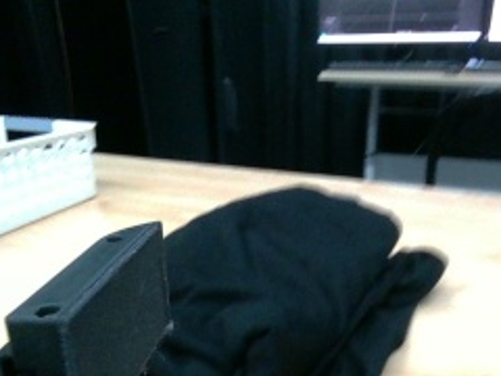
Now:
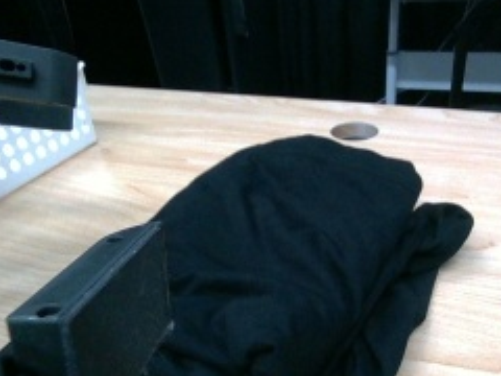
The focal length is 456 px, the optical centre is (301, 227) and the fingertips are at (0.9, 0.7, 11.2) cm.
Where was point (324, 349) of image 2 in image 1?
[313, 348]
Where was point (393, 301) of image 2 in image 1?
[375, 323]
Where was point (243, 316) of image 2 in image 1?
[239, 315]
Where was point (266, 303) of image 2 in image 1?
[261, 305]
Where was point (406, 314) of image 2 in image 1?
[386, 335]
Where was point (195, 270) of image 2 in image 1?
[193, 280]
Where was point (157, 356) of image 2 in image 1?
[156, 355]
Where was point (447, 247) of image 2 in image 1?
[424, 283]
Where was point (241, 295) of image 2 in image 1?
[237, 301]
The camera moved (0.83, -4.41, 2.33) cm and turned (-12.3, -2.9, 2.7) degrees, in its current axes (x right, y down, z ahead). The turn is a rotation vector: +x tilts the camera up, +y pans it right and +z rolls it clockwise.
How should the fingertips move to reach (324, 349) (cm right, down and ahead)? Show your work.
In image 1: (313, 348)
Lens distortion: small
Without the rotation = (313, 348) rotated by (12.3, 2.9, -2.7) degrees = (339, 246)
Disparity in y = 246 - 349 = -103 px
Pixels from centre = 246 - 227 = 19 px
Depth = (focal length · move down - pixels from centre · move ahead) / disparity = (456 · (-4.41) - 19 · 2.33) / (-103) = (-2010.96 - 44.27) / (-103) = -2055.23 / (-103) = 20.0 cm
Right of the camera = (x - centre x) · depth / focal length = (324 - 301) · 20.0 / 456 = 1.0 cm
Down from the camera = (y - centre y) · depth / focal length = (349 - 227) · 20.0 / 456 = 5.4 cm
From the fingertips = (right, down, depth) - fingertips = (1.0, 5.4, 20.0) - (0.9, 0.7, 11.2) = (0.1, 4.7, 8.8) cm
Between the fingers? no
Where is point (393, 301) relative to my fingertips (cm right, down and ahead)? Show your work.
In image 1: (375, 323)
Lens distortion: small
Without the rotation = (375, 323) rotated by (12.3, 2.9, -2.7) degrees = (399, 220)
Disparity in y = 220 - 301 = -81 px
Pixels from centre = 220 - 227 = -7 px
Depth = (focal length · move down - pixels from centre · move ahead) / disparity = (456 · (-4.41) - (-7) · 2.33) / (-81) = (-2010.96 - (-16.31)) / (-81) = -1994.65 / (-81) = 24.6 cm
Right of the camera = (x - centre x) · depth / focal length = (393 - 301) · 24.6 / 456 = 5.0 cm
Down from the camera = (y - centre y) · depth / focal length = (301 - 227) · 24.6 / 456 = 4.0 cm
From the fingertips = (right, down, depth) - fingertips = (5.0, 4.0, 24.6) - (0.9, 0.7, 11.2) = (4.1, 3.3, 13.4) cm
Between the fingers? no
